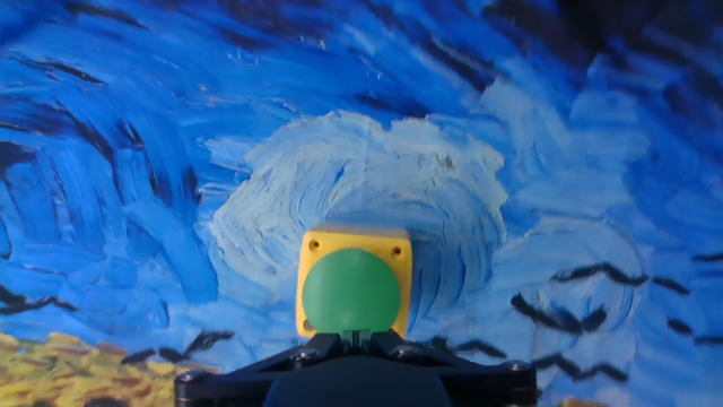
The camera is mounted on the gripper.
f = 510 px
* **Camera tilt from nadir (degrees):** 6
